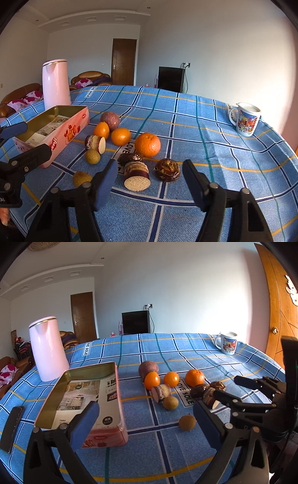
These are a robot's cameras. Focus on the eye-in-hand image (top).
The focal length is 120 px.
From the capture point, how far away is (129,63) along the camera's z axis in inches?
161.24

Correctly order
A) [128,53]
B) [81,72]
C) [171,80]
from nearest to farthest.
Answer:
[171,80], [81,72], [128,53]

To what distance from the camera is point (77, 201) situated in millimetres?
49

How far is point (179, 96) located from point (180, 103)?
0.035 m

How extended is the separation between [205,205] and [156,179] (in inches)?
4.43

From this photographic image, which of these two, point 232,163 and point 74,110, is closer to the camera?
point 232,163

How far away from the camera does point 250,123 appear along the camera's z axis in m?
0.279

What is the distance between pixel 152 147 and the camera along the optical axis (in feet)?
0.633

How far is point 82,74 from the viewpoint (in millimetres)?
3233

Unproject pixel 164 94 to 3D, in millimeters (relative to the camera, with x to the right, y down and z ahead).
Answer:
(62, -105, 460)

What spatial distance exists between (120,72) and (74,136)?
4384 mm

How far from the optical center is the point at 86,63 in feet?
11.133

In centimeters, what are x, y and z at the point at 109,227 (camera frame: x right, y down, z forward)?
(-4.4, 11.6, 8.6)

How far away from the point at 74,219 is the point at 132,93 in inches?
17.80

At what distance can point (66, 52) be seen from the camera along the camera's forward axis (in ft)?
9.548

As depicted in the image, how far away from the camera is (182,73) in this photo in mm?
1504

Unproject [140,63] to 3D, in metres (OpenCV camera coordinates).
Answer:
(-0.274, -1.966, 3.699)

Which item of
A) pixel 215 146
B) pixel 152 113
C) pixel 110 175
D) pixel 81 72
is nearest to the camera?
pixel 110 175

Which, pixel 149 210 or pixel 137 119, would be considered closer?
pixel 149 210

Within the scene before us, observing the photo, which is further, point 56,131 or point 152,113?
point 152,113

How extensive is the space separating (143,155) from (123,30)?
4758 mm

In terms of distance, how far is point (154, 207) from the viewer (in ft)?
0.383

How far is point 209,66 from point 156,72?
1.653m
